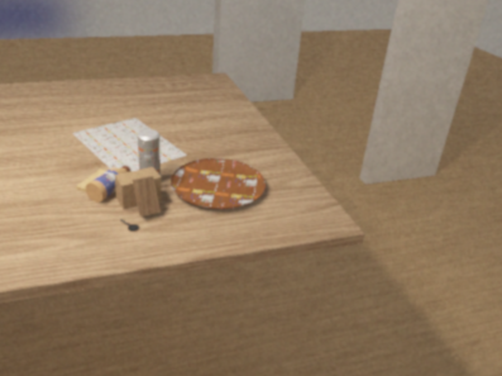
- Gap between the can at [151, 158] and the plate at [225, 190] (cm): 2.8
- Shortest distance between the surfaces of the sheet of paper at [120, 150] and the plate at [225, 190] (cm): 6.6
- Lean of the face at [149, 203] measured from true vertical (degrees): 28
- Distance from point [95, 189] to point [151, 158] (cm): 15.0
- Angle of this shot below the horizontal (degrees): 32
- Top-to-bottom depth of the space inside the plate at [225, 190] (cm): 1.4
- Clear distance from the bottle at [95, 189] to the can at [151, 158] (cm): 1.9
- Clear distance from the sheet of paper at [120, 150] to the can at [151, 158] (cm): 3.9
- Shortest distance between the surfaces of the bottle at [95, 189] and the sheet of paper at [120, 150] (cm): 2.2
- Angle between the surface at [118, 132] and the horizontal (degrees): 0
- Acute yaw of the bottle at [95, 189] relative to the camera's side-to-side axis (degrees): 64
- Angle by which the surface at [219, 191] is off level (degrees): 0
